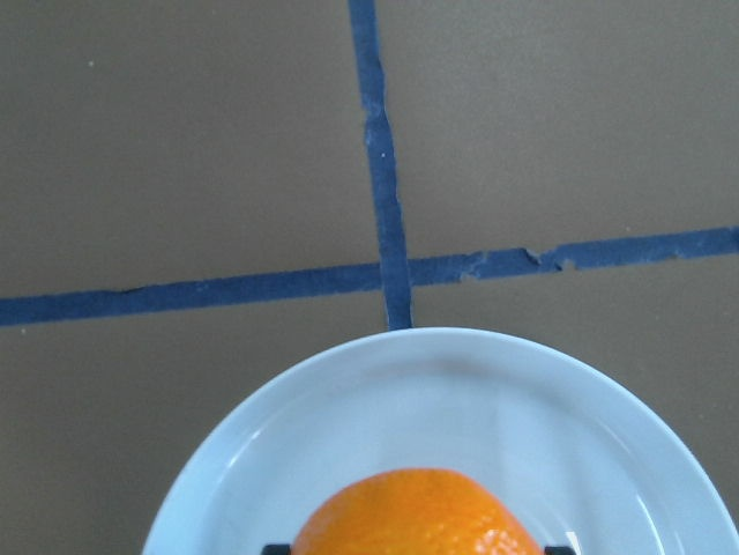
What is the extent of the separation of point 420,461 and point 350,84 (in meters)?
0.14

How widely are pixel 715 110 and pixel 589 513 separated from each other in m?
0.15

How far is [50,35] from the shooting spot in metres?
0.20

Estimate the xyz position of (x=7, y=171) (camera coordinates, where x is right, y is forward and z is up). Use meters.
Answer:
(-0.133, 0.194, 0.038)

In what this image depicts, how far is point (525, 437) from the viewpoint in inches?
6.93

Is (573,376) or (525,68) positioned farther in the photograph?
(525,68)

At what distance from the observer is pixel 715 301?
0.616 ft

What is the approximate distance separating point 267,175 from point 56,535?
0.14 m

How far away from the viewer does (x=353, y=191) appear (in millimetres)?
193

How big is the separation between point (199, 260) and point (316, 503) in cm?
9.2

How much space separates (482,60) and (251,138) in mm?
90

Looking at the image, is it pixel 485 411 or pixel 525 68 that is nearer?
pixel 485 411

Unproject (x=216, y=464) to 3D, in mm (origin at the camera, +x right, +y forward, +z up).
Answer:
(-48, 167, -59)

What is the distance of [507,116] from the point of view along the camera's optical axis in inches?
7.72

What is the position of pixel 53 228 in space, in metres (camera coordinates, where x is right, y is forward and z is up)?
(-0.114, 0.191, 0.017)

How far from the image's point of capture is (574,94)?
0.20 meters

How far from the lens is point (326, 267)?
0.621 feet

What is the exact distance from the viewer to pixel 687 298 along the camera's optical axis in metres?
0.19

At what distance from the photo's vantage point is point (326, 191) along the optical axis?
19.3 cm

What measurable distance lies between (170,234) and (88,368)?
0.05 metres

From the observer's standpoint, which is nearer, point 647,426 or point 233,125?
point 647,426
